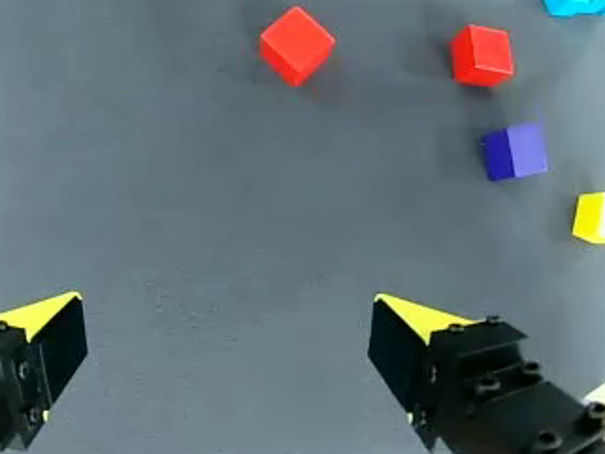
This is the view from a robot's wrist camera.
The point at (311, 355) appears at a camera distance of 234 mm.
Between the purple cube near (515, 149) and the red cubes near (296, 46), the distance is 145 mm.
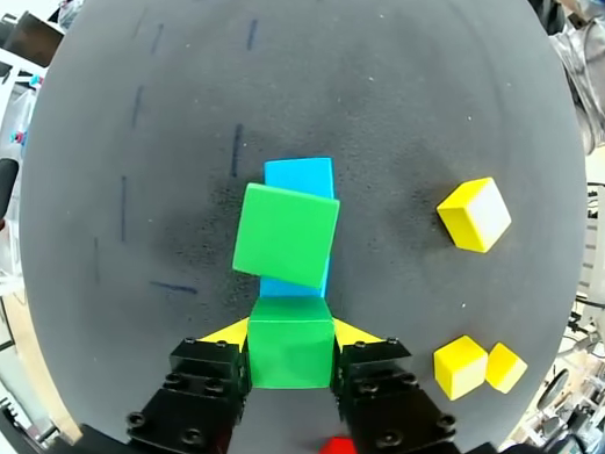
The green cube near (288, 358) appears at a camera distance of 76 mm.
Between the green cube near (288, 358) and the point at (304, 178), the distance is 73 mm.
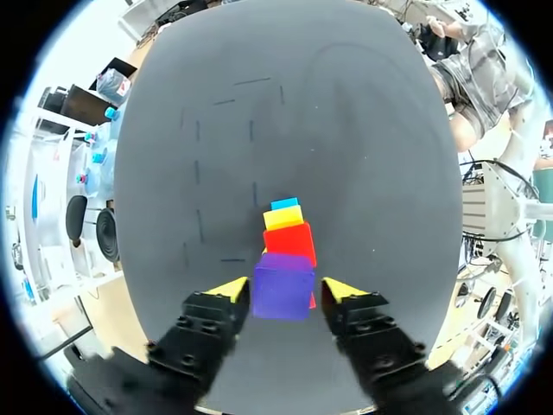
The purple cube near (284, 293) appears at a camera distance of 96 mm.
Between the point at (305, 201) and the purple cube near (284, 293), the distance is 150 mm.
